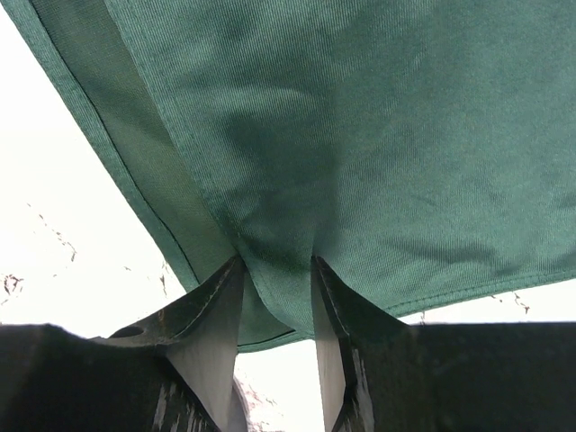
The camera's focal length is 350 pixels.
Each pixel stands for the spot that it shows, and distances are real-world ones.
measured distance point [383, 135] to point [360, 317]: 6.8cm
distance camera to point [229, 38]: 10.6cm
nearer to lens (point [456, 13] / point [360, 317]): Point [360, 317]
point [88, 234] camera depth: 14.5cm
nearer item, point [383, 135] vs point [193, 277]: Point [383, 135]
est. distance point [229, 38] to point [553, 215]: 14.1cm
